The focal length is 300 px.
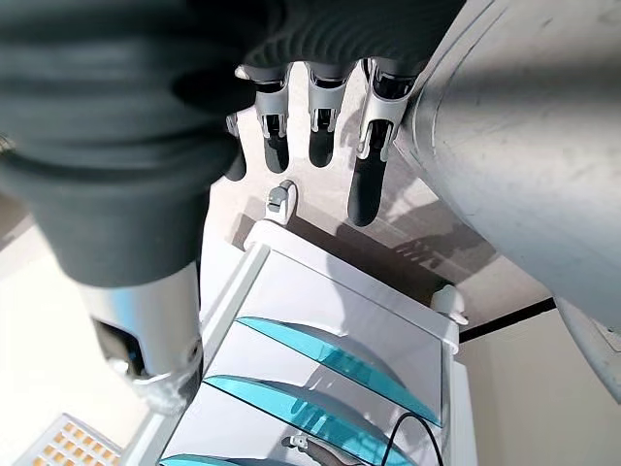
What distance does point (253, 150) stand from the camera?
2.685 ft

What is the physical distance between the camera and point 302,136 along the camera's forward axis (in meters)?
0.737

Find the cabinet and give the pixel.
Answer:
[330,320]

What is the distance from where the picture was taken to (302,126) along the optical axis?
2.371 ft

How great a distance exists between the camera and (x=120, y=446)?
481 millimetres

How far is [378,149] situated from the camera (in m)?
0.128
